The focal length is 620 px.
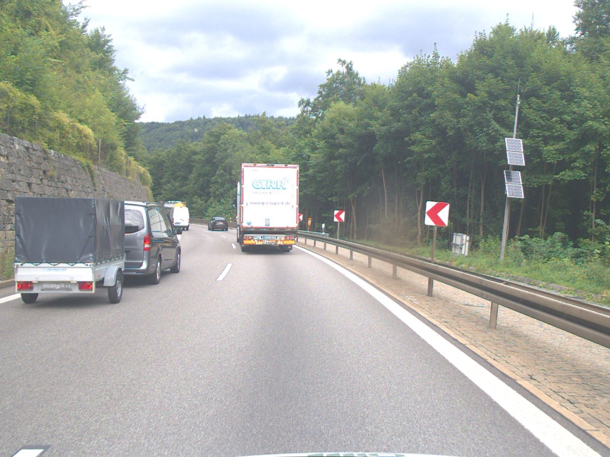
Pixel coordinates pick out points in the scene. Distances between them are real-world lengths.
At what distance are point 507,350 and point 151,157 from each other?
158 ft

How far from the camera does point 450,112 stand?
3877cm

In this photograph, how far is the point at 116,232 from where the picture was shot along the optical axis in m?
12.8

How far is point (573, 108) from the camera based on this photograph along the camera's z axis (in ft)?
107

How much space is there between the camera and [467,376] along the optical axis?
6.27 m

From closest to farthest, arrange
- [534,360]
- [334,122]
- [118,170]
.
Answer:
[534,360]
[118,170]
[334,122]

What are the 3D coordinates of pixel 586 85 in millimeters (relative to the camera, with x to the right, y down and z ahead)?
(15226, -7404, 32809)

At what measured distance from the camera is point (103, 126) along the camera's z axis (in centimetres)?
3325

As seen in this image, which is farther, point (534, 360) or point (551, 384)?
point (534, 360)

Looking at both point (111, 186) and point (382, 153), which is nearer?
point (111, 186)

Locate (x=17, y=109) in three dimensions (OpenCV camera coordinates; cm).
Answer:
(-938, -372, 2039)

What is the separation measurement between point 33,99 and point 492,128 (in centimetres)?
2351

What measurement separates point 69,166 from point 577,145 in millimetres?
25268

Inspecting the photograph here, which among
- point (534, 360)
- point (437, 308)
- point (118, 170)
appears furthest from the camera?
point (118, 170)

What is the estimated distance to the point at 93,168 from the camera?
27715 mm

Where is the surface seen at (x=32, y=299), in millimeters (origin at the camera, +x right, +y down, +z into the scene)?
(-4183, 1042, 9613)

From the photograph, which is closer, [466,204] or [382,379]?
[382,379]

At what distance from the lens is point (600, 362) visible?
25.0ft

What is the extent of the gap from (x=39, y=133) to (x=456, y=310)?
1673cm

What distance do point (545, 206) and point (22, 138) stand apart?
32297 mm

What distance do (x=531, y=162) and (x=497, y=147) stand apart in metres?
3.90

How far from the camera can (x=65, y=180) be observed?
23202 millimetres

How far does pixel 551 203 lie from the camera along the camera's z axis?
38588 mm
